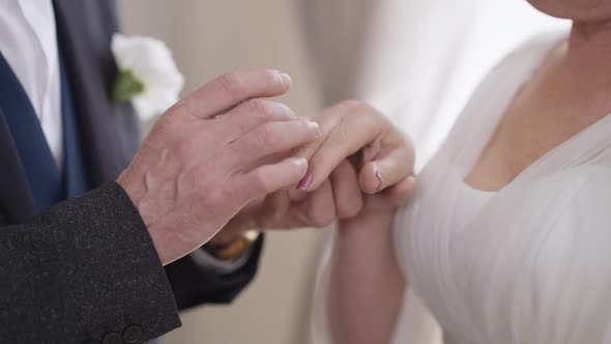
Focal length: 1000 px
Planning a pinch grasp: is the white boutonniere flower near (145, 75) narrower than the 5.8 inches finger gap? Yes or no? yes
